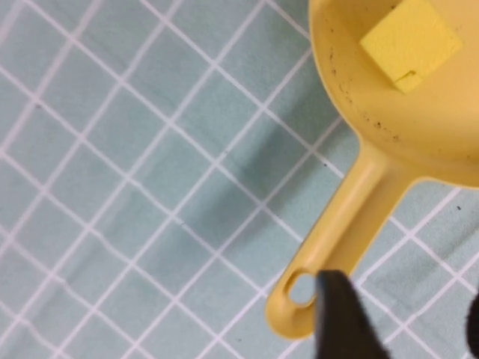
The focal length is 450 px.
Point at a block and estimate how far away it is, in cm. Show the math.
Location: (410, 41)
Opposite edges: (387, 15), (435, 70)
Apparent span = √((435 − 387)² + (70 − 15)²) = 73 px
True span ≈ 4.2 cm
Distance = focal length × true span ÷ apparent span = 450 × 4.2 ÷ 73 = 25.9 cm
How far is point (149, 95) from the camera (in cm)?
32.0
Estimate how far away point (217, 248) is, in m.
0.332
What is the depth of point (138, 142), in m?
0.328
